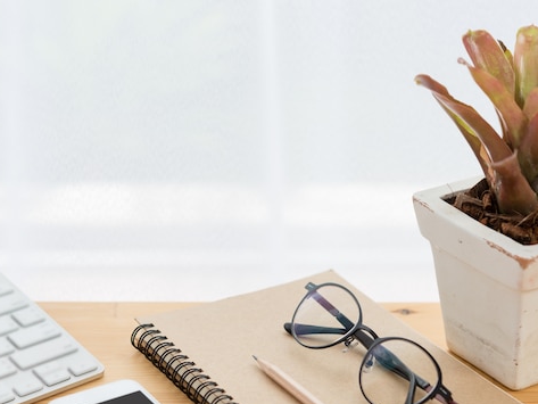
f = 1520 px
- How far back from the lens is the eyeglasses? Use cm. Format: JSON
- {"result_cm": 76.1}
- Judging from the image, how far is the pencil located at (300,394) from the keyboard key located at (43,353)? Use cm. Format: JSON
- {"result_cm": 13.9}
